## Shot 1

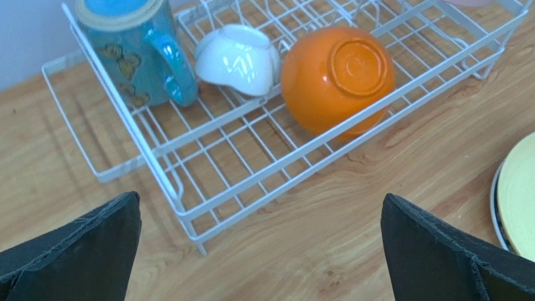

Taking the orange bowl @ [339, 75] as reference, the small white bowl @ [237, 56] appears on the left side in the photo.
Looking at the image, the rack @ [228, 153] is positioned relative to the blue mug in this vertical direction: down.
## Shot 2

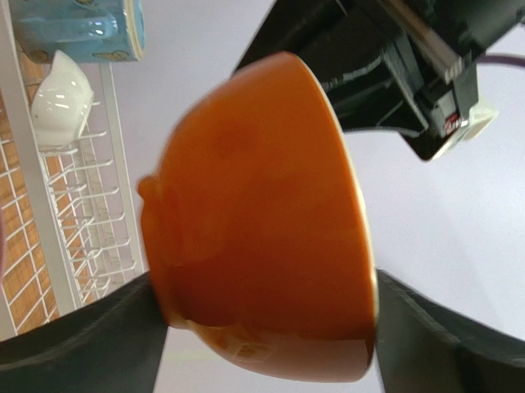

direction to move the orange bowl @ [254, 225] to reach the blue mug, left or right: left
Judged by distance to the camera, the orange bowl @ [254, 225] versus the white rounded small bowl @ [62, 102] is closer.
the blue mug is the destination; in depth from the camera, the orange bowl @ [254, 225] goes farther
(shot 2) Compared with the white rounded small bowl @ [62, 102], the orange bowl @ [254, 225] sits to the right in the photo.
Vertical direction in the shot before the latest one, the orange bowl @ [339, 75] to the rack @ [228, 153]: down.
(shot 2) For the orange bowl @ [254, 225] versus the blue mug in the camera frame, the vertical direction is down.
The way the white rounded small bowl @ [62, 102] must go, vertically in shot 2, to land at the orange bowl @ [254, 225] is down.
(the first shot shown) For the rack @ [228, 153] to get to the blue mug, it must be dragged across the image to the left.
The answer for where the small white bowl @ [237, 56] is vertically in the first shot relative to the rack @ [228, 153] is up.
